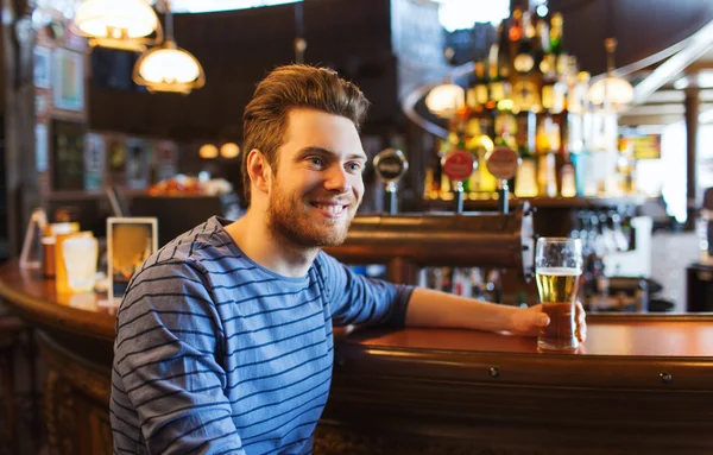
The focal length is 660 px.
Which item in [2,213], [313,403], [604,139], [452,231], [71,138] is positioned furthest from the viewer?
[71,138]

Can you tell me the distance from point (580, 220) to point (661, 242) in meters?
4.83

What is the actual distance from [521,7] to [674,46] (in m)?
1.11

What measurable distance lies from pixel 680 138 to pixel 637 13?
521 inches

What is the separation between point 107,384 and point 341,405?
79 cm

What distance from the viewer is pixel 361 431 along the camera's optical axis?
5.00 ft

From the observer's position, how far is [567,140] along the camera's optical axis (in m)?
4.04

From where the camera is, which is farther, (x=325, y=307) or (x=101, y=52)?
(x=101, y=52)

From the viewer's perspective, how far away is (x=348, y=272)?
1553 mm

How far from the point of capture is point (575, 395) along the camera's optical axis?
129 centimetres

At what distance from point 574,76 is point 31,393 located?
12.4ft

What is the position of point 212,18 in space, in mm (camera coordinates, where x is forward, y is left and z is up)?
(10156, 2216, 3210)

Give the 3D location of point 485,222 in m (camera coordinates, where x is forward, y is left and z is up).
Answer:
(1.81, -0.35, 0.01)

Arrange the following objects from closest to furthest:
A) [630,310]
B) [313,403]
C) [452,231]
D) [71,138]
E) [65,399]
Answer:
[313,403] < [452,231] < [65,399] < [630,310] < [71,138]

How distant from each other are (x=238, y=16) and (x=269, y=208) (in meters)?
9.51

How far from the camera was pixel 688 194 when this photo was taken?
10695 millimetres

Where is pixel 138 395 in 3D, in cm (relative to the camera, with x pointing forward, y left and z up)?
(100, 33, -25)

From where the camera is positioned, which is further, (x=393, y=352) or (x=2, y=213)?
(x=2, y=213)

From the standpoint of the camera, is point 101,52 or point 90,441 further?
point 101,52

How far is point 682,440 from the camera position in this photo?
1.33 metres

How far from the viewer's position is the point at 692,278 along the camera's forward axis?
5.01m

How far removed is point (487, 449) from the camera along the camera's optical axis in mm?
1418

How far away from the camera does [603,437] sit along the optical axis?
136cm
